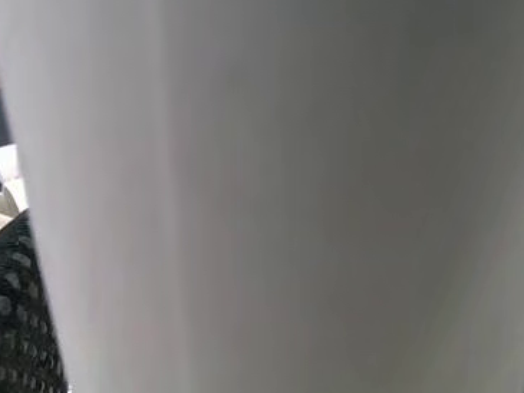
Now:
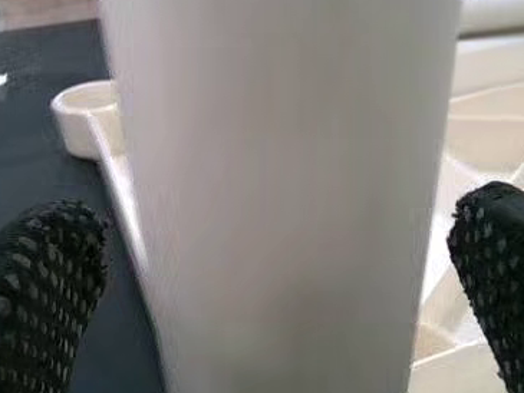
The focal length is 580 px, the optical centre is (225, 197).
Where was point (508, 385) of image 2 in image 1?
on the gripper
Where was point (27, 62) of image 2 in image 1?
out of view
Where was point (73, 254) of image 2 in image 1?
on the gripper
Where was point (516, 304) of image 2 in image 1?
on the gripper
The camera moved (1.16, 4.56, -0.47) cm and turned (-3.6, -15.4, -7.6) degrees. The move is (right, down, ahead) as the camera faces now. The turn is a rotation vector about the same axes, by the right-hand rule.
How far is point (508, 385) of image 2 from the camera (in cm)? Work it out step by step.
Match in image 1: it moves with the camera, so can't triangulate
Depth by eye ≈ 8.2 cm
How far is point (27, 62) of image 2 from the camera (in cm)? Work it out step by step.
Match in image 1: out of view, so can't triangulate
Depth by eye ≈ 61.7 cm
